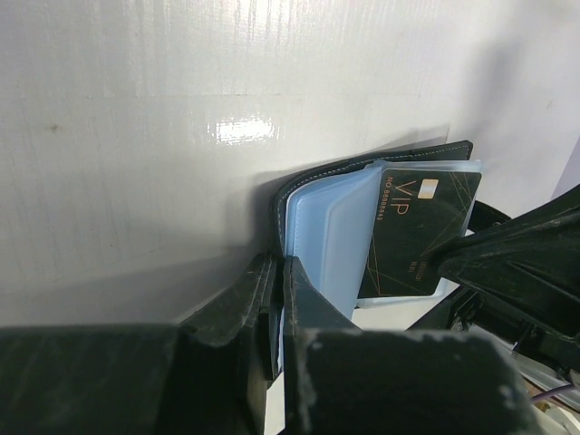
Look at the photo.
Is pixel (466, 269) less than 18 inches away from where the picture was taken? yes
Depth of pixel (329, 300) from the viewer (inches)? 6.9
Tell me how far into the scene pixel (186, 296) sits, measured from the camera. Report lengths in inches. 5.2
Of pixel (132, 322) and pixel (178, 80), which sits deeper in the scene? pixel (132, 322)
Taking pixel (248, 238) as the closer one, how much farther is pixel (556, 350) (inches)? 10.4
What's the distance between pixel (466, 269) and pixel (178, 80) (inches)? 7.1
